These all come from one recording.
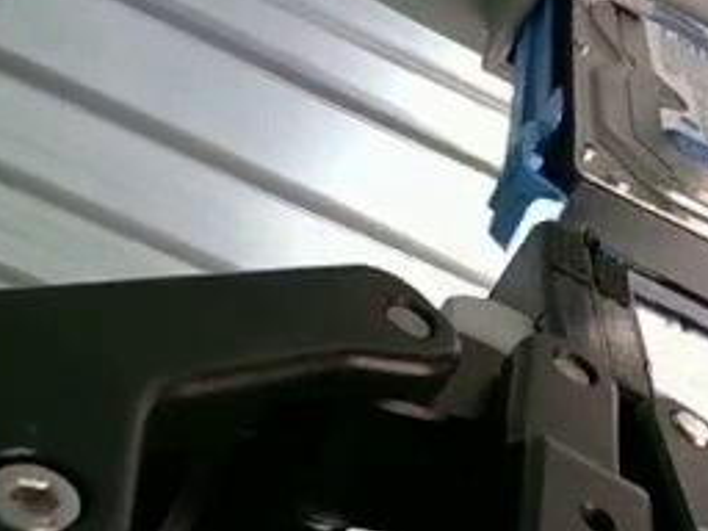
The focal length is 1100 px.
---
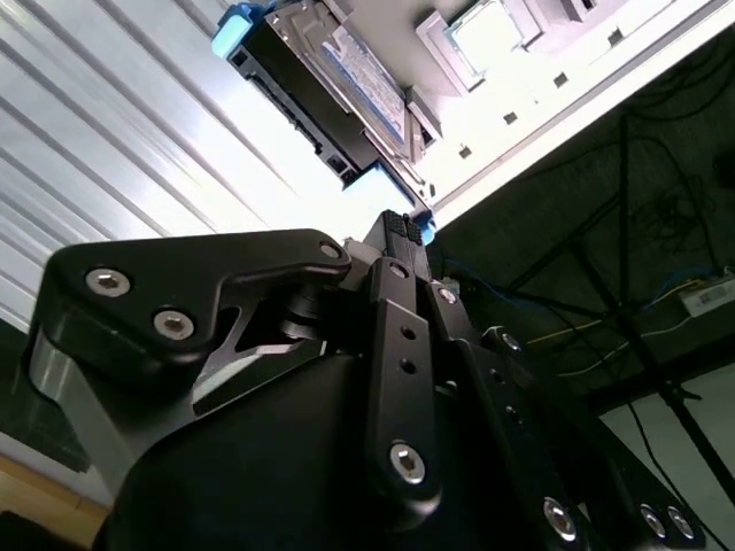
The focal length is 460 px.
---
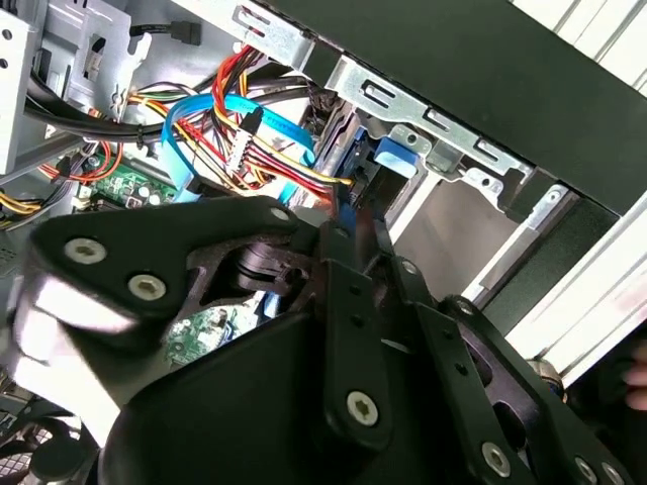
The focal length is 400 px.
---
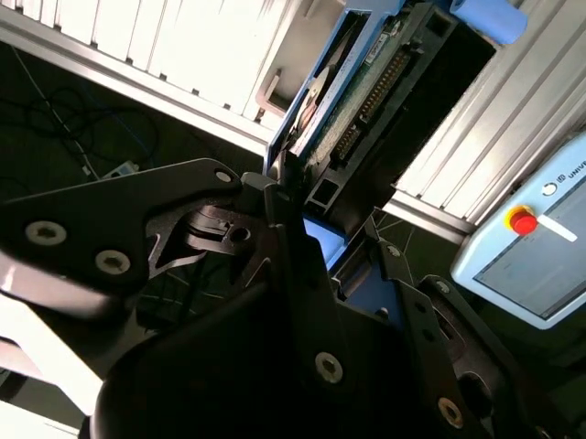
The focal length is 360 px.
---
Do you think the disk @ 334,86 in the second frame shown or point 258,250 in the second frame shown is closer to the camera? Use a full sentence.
Between point 258,250 in the second frame shown and the disk @ 334,86 in the second frame shown, the nearer to the camera turns out to be point 258,250 in the second frame shown.
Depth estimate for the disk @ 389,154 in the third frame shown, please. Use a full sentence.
The distance between the camera and the disk @ 389,154 in the third frame shown comes out to 15.2 centimetres.
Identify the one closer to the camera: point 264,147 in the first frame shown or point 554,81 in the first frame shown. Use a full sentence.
Of point 264,147 in the first frame shown and point 554,81 in the first frame shown, the one in front from the camera's view is point 554,81 in the first frame shown.
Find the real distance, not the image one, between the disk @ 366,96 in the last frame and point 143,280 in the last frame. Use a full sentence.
From the disk @ 366,96 in the last frame to point 143,280 in the last frame it is 8.9 centimetres.
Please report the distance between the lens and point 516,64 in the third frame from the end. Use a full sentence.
The camera sees point 516,64 in the third frame from the end at a depth of 29.9 centimetres.
